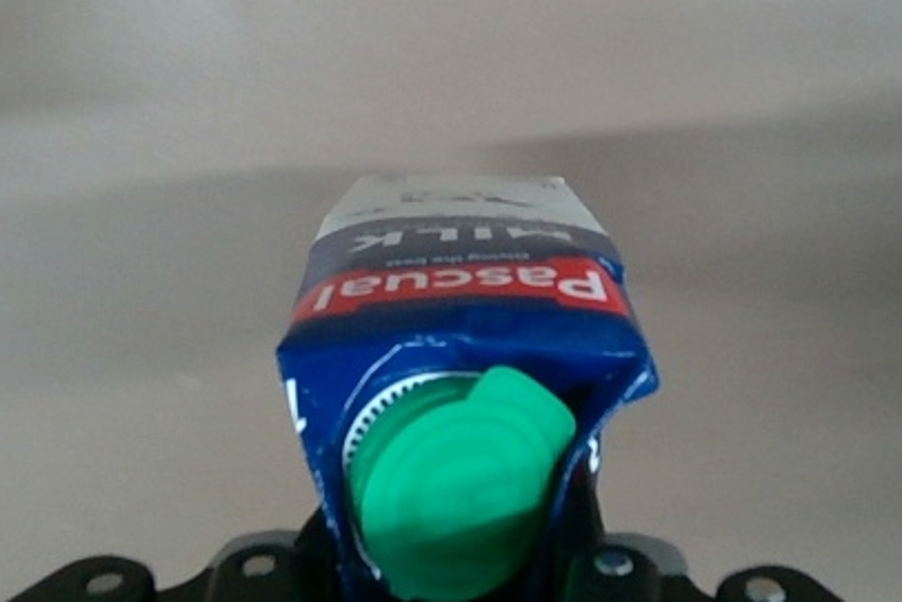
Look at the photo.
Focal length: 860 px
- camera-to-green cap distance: 12 centimeters
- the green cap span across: 3 centimeters
